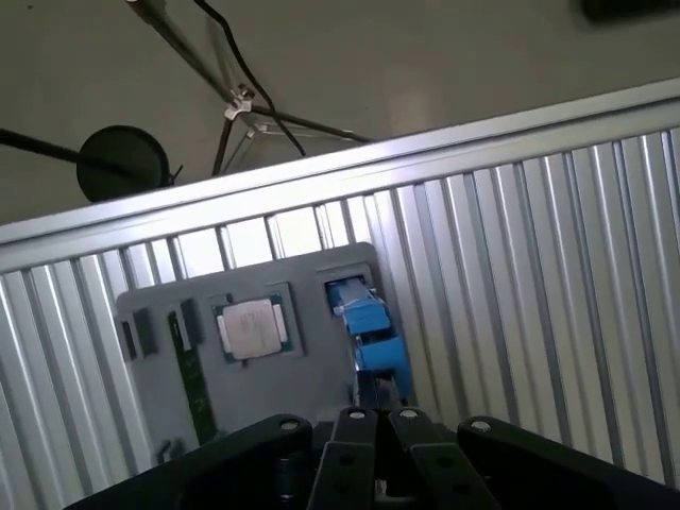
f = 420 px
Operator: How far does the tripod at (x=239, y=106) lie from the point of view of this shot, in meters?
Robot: 0.789 meters
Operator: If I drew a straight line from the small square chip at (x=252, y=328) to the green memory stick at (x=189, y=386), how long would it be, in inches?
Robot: 2.5 inches
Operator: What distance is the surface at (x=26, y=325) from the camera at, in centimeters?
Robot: 33.4 centimeters
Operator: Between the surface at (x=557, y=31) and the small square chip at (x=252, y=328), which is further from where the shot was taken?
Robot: the surface at (x=557, y=31)
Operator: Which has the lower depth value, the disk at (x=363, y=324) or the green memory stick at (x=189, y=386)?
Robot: the disk
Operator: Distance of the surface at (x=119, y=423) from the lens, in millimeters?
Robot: 337 millimeters
